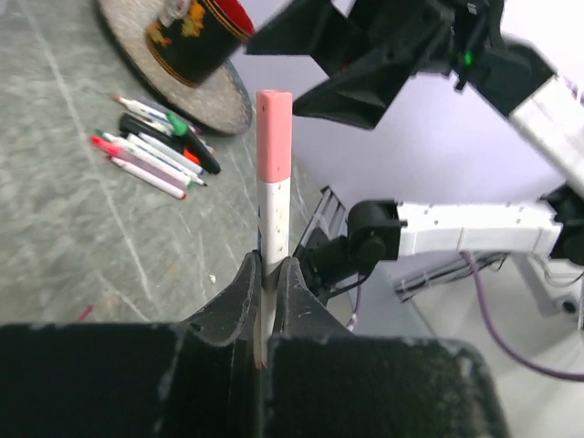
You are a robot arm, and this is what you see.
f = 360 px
Query: Point to a white pen, then give the depth in cm.
Result: column 275, row 220, 12 cm
Query: Pick the farther one: the spot at column 300, row 50 or the spot at column 430, row 190.
Result: spot at column 430, row 190
Query: Which is closest to the camera between the spot at column 523, row 144 and the spot at column 67, row 26?
Result: spot at column 67, row 26
